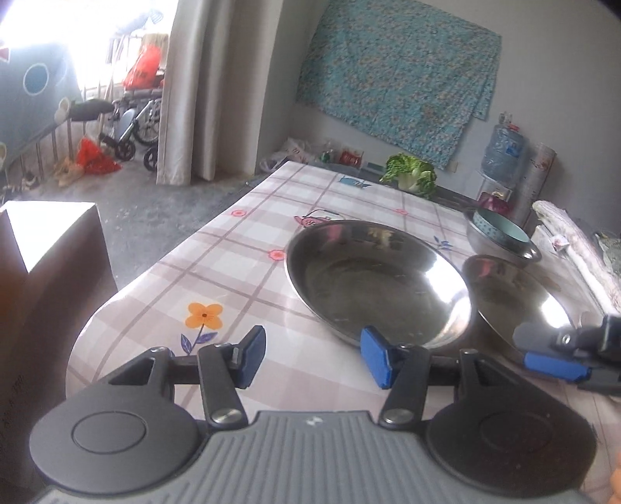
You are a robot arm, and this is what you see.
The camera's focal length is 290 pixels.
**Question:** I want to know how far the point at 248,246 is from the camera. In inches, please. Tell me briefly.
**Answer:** I'd say 12.8 inches.

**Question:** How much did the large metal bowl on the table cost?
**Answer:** The photo can't tell us what the bowl cost.

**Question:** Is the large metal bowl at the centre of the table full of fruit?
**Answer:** No, it's empty.

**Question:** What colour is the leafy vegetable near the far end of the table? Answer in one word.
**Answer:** Green

